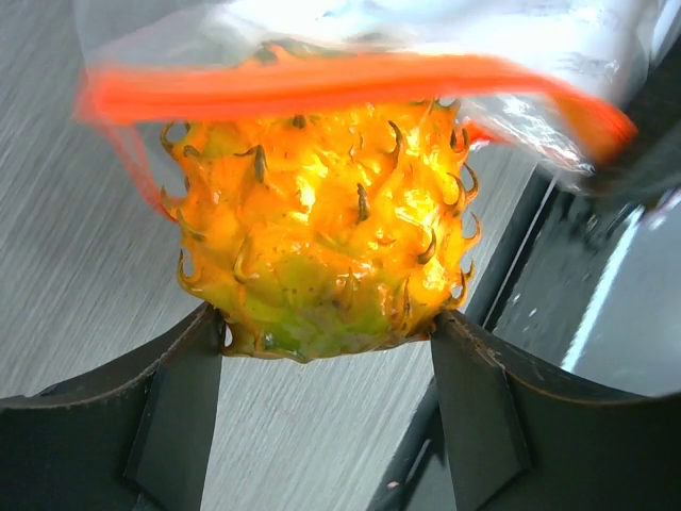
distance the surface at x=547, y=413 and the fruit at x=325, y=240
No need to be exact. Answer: 0.06 m
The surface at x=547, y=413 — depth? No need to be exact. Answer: 0.07 m
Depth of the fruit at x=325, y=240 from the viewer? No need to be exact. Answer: 0.11 m
